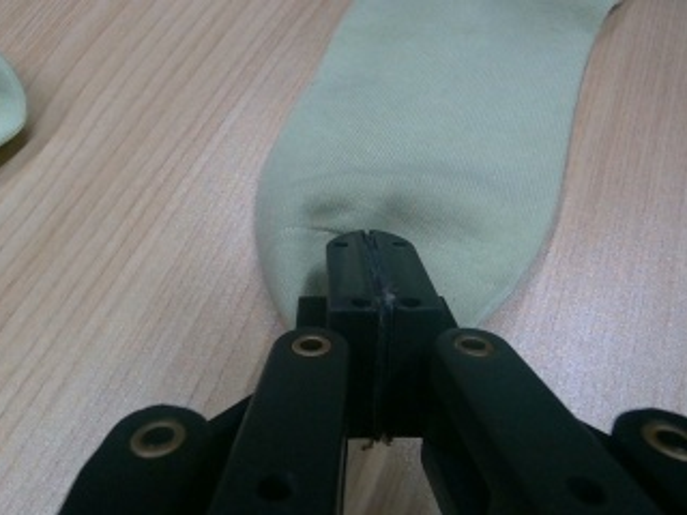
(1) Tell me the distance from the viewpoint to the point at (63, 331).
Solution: I'd say 11.2 centimeters.
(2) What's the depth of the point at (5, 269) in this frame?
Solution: I'd say 12.1 centimeters.
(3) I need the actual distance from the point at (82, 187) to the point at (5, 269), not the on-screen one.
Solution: Looks like 3.0 centimeters.
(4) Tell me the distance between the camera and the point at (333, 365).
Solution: Its depth is about 6.6 centimeters.
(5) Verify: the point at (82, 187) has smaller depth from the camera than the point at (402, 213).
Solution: No
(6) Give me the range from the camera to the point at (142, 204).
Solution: Roughly 12.9 centimeters from the viewpoint.
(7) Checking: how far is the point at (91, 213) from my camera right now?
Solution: It's roughly 12.8 centimeters from the lens.
